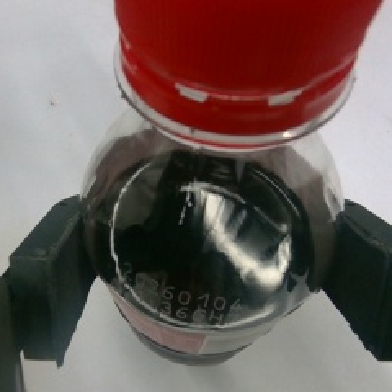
Measured point to point, the bottle seen at (210, 237) and the surface at (88, 23) are 33.7 cm apart.
The depth gap between the surface at (178, 136) and the farther surface at (88, 23) is 27.8 cm.
The bottle seen at (210, 237) is at a depth of 7.3 cm.
The surface at (99, 365) sits deeper in the scene than the surface at (54, 322), by 11.6 cm.
Between the surface at (301, 221) and the surface at (136, 69), the lens is nearest to the surface at (136, 69).
